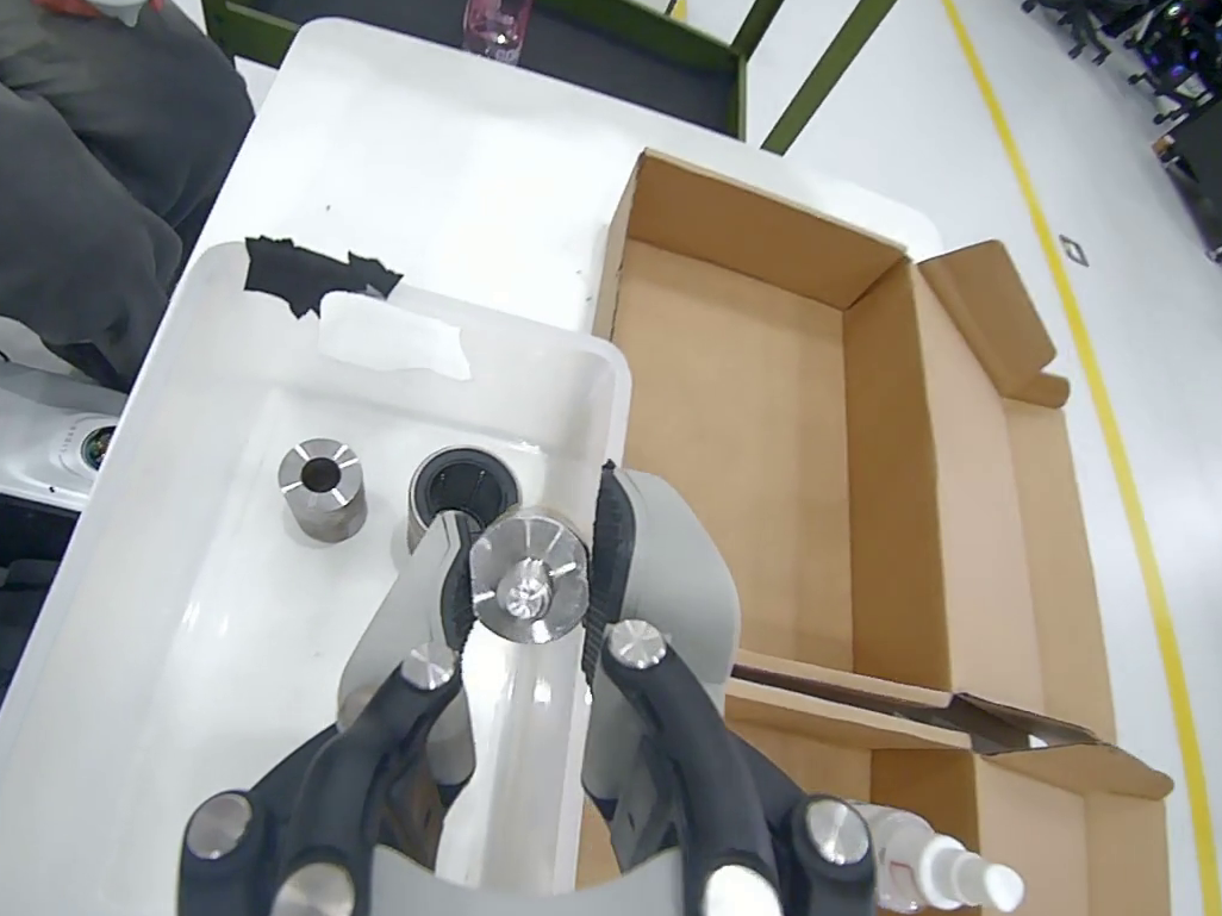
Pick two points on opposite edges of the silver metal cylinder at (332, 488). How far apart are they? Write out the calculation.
True size ≈ 3.6 cm
Edge pixels: (283, 497), (363, 484)
Size in pixels = √((363 − 283)² + (497 − 484)²) = 81 px
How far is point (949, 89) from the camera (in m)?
1.981
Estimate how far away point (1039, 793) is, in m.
0.325
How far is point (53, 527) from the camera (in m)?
0.503
